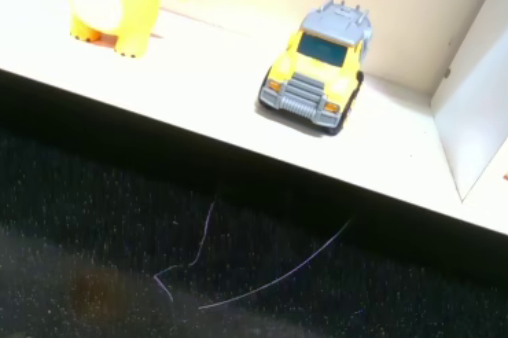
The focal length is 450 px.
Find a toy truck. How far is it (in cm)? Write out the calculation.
Pixel: (312, 81)
Edges: (287, 46), (362, 78)
Span in the image = √((362 − 287)² + (78 − 46)²) = 82 px
Physical span ≈ 5.7 cm
Distance = focal length × physical span / span in the image = 450 × 5.7 / 82 = 31.3 cm
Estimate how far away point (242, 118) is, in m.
0.307
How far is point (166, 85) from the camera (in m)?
0.320
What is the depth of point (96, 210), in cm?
33.9
